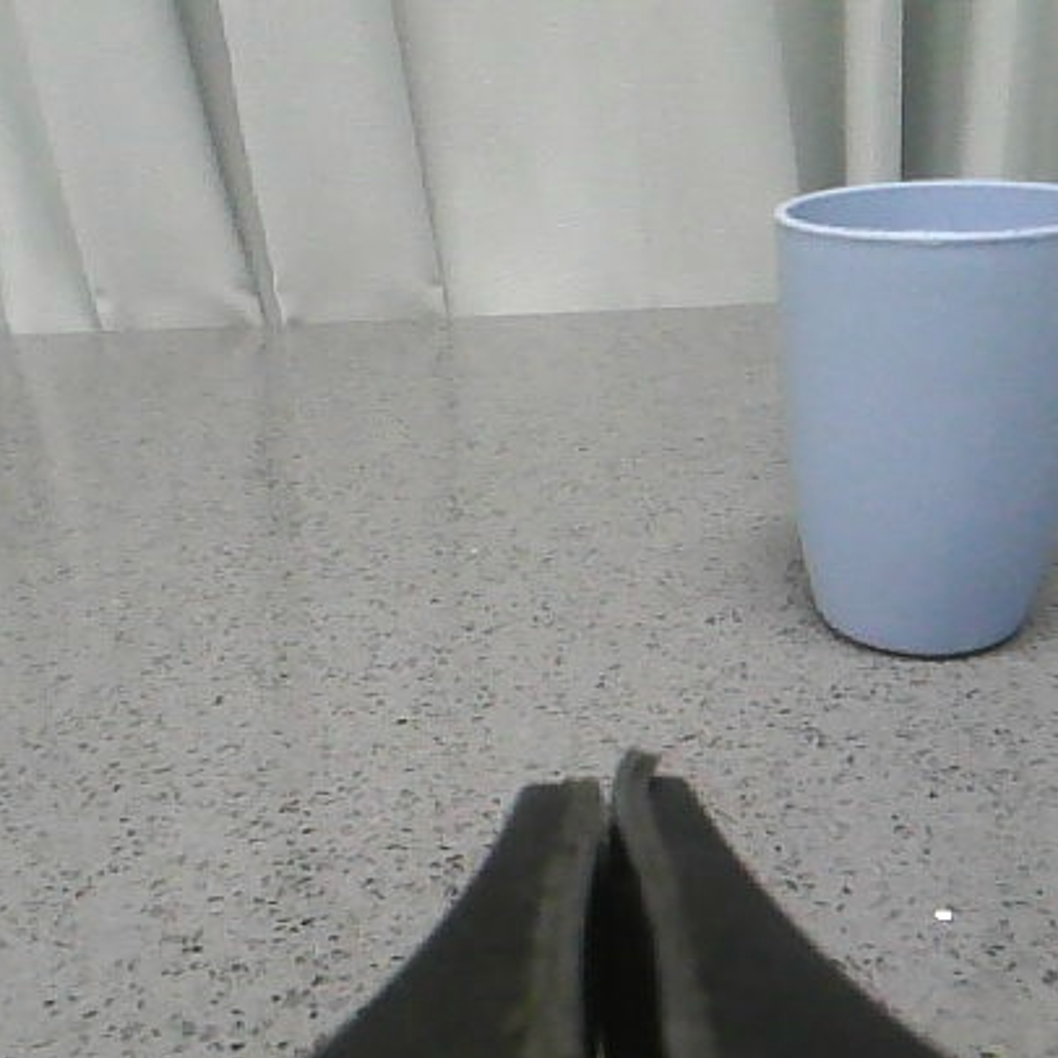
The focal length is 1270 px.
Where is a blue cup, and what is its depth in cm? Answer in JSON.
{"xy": [952, 415], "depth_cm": 27.9}
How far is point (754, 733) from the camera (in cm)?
28.8
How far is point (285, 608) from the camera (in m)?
0.359
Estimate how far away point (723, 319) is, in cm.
63.8
